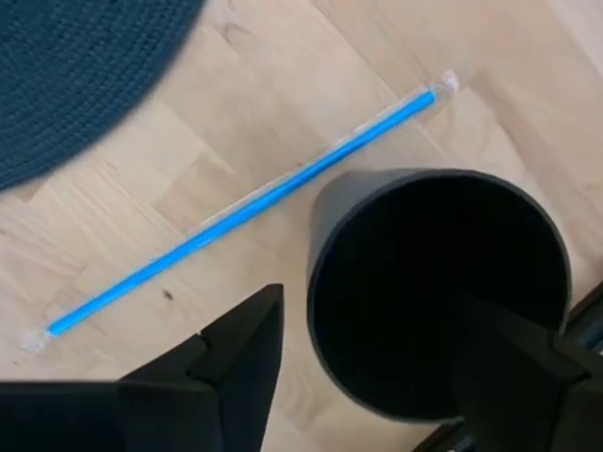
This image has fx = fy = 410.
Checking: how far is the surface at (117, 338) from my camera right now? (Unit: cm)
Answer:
24.8 cm.
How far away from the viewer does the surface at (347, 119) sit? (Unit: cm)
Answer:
Depth: 22.7 cm.
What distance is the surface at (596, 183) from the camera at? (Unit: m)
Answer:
It's 0.237 m away.
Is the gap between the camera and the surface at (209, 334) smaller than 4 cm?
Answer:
No
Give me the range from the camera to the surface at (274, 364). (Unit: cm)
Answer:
Close to 9.3 cm.
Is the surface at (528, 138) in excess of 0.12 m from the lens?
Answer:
Yes
